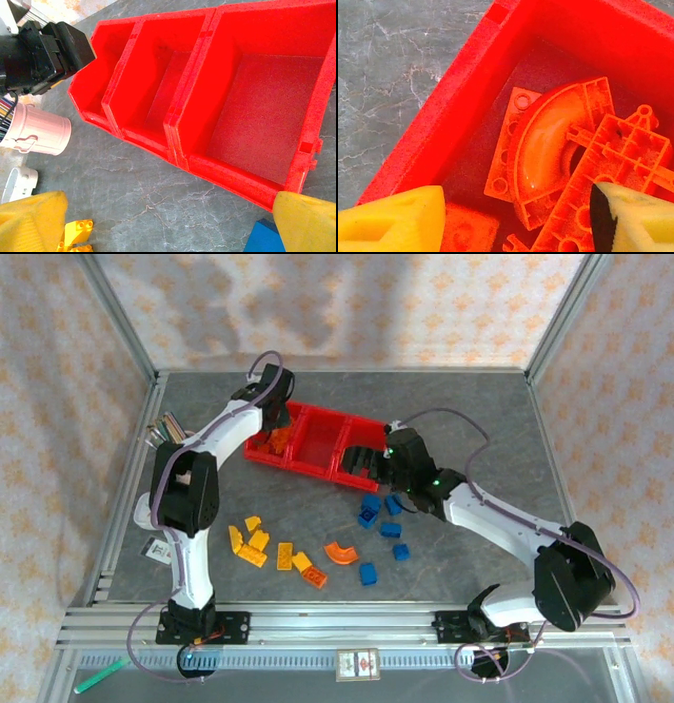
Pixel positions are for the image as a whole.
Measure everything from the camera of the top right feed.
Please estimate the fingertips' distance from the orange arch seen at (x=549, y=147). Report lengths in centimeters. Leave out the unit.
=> 7
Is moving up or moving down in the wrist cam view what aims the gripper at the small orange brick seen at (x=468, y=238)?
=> down
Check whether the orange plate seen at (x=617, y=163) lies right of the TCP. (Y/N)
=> Y
